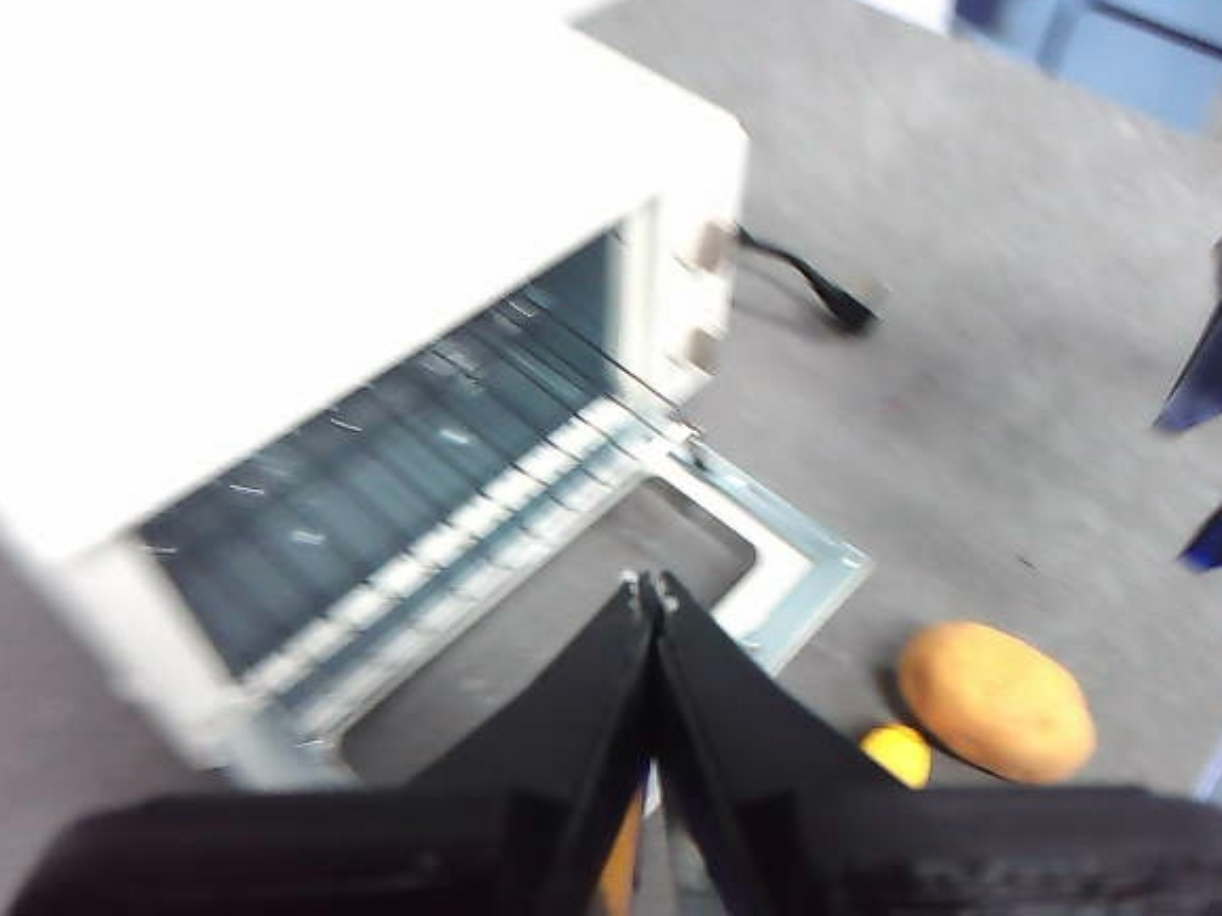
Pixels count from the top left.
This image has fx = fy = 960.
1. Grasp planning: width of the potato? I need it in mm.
Around 65 millimeters across.
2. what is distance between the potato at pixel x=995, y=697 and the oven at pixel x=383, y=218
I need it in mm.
It comes to 359 millimeters.
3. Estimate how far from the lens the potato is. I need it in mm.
About 453 millimeters.
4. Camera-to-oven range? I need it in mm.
430 millimeters or so.
